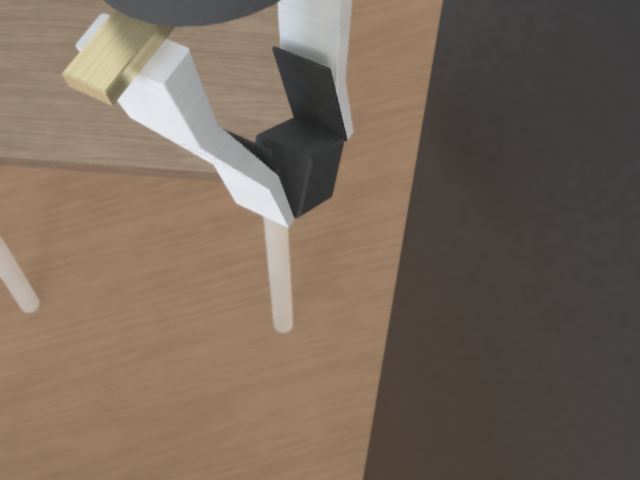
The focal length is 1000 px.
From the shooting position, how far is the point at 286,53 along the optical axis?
334mm

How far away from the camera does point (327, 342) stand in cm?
146.8

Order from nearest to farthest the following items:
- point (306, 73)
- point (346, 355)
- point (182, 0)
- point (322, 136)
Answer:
point (182, 0), point (306, 73), point (322, 136), point (346, 355)

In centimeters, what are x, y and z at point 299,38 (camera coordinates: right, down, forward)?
(-0.7, -6.7, 33.3)

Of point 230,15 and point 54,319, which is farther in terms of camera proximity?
point 54,319

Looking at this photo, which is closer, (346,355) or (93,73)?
(93,73)

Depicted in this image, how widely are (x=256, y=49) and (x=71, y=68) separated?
36.00 inches

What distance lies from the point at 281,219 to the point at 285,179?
0.049 ft

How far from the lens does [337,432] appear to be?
1.406 metres

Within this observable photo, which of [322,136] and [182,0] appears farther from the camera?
[322,136]

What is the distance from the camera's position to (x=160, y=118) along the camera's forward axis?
27.0 cm

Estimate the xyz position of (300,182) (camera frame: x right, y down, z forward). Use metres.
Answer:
(-0.007, -0.020, 0.349)

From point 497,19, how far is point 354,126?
1.402 m

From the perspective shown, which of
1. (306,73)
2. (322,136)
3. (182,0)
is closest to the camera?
(182,0)

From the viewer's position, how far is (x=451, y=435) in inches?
16.56

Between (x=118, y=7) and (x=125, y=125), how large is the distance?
0.864 metres

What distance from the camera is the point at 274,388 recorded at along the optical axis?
4.709 feet

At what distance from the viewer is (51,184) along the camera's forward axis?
159.0 centimetres

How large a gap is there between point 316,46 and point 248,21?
85.3 cm

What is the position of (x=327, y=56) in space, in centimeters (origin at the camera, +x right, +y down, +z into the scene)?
(0.2, -6.1, 33.1)

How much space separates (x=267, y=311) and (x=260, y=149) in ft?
3.879

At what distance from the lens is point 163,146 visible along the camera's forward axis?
1.079 m

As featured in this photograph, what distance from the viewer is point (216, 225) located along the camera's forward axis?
1557mm
